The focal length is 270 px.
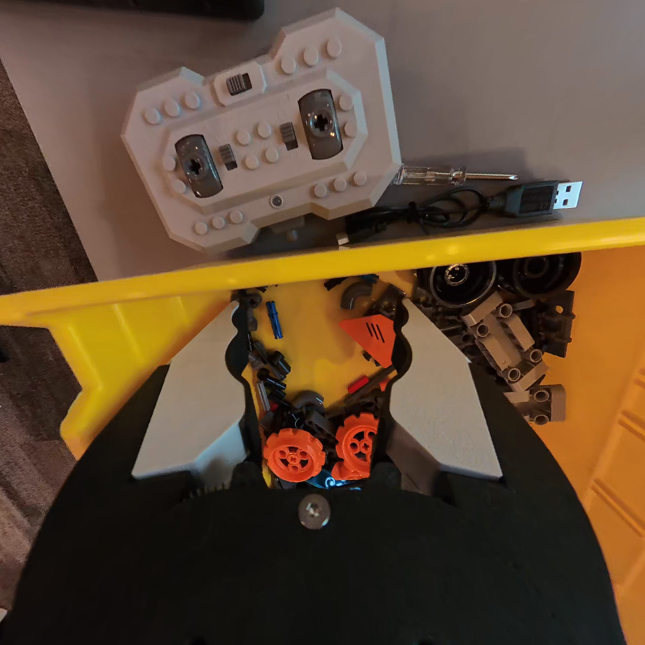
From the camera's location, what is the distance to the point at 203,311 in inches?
4.93

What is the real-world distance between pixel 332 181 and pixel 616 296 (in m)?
0.14

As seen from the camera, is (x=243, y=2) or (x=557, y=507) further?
(x=243, y=2)

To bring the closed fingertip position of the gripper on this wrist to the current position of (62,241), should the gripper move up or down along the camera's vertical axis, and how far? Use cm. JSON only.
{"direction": "up", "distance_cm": 23.8}

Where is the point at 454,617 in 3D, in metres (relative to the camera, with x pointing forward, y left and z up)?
(0.039, -0.019, -0.042)

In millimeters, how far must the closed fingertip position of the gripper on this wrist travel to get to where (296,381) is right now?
64

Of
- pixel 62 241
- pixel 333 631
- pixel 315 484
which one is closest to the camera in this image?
pixel 333 631

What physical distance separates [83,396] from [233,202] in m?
0.08

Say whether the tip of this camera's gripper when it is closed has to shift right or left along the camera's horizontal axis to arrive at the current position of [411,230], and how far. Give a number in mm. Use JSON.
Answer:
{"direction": "right", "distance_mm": 48}

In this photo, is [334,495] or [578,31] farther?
[578,31]

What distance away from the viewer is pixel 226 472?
0.229ft

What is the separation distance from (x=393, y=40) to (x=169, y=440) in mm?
171

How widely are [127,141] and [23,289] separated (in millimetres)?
1224

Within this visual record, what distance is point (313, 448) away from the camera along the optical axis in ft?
0.56

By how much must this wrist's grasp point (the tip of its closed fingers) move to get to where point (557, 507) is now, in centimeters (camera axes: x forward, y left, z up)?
(-9.9, -4.7, -5.1)

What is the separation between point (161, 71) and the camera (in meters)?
0.12

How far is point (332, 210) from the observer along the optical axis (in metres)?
0.11

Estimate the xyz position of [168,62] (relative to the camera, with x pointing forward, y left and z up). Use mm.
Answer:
(119, 68, 114)

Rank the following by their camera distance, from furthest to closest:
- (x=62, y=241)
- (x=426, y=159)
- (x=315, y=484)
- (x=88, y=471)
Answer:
(x=62, y=241) → (x=315, y=484) → (x=426, y=159) → (x=88, y=471)

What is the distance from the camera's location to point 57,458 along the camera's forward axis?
1.22 metres

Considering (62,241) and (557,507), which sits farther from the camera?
(62,241)

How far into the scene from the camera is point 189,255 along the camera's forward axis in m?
0.15

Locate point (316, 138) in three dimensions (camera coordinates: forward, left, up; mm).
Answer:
(97, 2, 66)

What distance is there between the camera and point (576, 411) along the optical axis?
5.89 inches

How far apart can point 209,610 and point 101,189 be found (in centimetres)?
17.7

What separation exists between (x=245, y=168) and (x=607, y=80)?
16.3cm

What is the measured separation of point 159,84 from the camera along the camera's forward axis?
0.10 metres
